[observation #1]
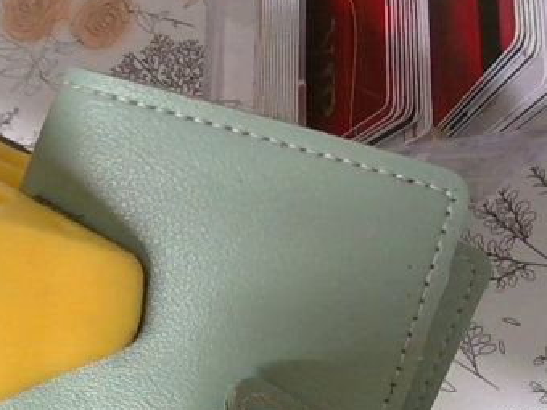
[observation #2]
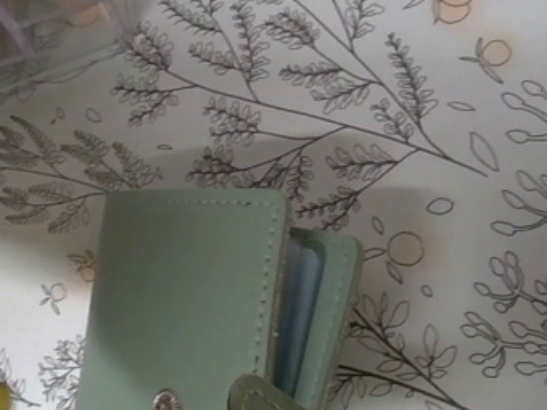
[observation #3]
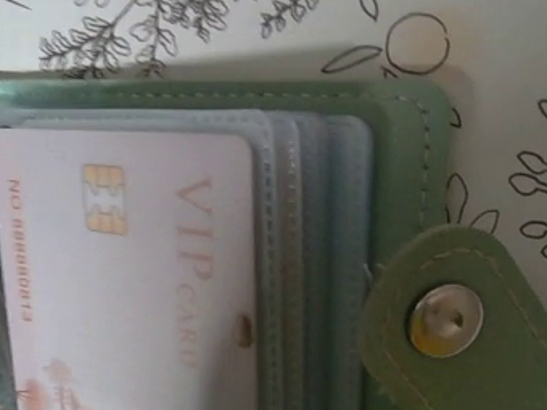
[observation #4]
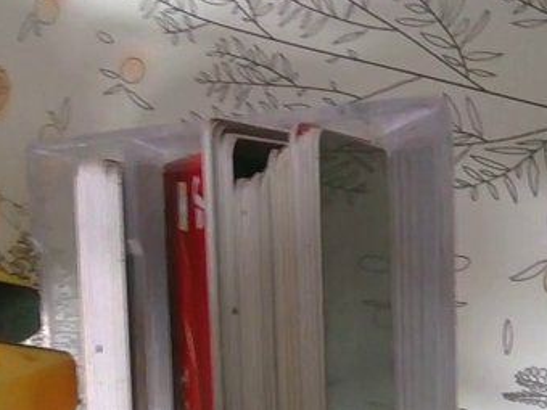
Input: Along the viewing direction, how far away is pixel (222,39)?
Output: about 18.0 centimetres
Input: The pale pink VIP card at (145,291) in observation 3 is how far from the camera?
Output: about 9.8 centimetres
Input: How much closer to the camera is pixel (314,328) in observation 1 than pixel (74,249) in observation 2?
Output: 9.7 centimetres
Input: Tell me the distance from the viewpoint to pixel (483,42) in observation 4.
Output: about 15.7 centimetres
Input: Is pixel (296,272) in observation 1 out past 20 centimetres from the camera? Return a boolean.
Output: false
